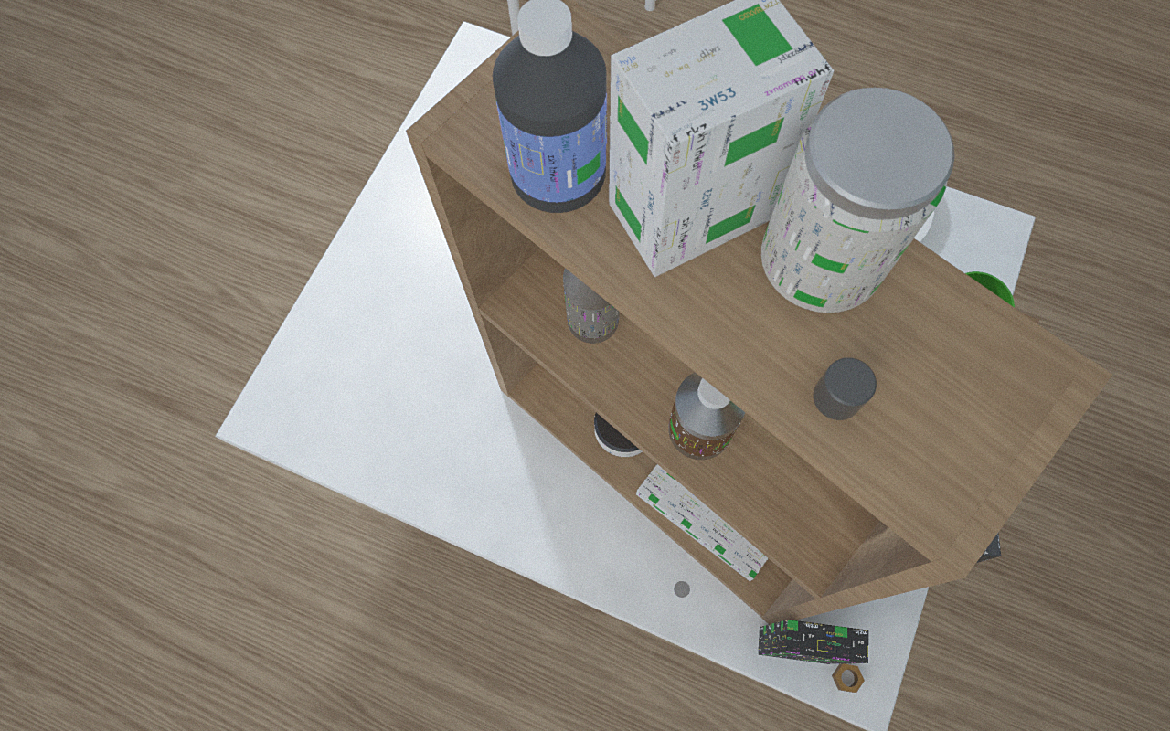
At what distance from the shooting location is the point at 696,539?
1.107m

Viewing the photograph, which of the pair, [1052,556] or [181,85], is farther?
[181,85]

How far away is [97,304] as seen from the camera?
2.034 metres

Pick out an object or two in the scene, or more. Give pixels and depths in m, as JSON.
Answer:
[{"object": "jar", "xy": [856, 197], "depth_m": 0.441}]

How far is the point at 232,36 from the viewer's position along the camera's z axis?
2306 mm

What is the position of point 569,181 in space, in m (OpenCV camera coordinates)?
(-0.011, -0.124, 0.560)

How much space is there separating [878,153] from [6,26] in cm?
271.9

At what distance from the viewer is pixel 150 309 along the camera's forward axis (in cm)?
202.7

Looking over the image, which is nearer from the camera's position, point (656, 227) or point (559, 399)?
point (656, 227)

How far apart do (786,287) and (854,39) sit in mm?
1989

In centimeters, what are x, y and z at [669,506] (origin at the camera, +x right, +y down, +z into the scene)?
(11.1, 18.5, 109.6)

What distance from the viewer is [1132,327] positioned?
1959 millimetres

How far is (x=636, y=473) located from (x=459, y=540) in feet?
0.846

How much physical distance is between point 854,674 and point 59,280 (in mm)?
2010

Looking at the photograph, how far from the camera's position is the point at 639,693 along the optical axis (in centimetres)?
170.8

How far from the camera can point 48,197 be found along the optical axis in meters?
2.140

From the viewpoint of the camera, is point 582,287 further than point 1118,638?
No

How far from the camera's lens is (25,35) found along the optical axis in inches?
91.38
